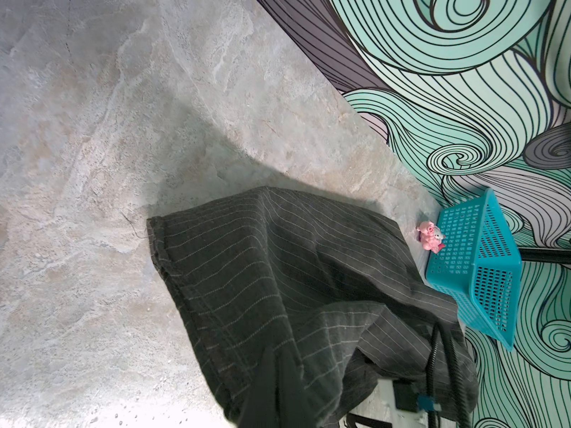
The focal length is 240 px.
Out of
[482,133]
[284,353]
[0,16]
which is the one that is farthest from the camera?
[482,133]

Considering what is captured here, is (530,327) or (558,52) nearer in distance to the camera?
(558,52)

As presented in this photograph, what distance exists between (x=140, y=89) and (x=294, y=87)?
0.21 metres

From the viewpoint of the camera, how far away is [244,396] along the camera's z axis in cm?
10.8

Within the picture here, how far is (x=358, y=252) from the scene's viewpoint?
1.088 ft

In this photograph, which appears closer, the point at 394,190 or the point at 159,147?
the point at 159,147

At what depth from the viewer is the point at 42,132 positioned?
193 mm

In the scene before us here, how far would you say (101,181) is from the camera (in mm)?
216

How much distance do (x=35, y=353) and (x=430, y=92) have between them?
0.59m

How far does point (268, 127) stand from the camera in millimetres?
336

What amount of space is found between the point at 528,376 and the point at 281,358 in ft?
3.17

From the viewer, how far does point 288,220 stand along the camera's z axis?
294 millimetres

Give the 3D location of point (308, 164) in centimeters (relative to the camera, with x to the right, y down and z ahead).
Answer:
(3.5, -7.1, 38.0)

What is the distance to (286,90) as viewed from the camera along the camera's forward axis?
360mm

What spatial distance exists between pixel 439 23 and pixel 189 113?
341 millimetres

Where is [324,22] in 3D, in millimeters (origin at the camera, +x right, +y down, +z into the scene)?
(56, -263, 363)

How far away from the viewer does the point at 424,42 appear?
0.35 m
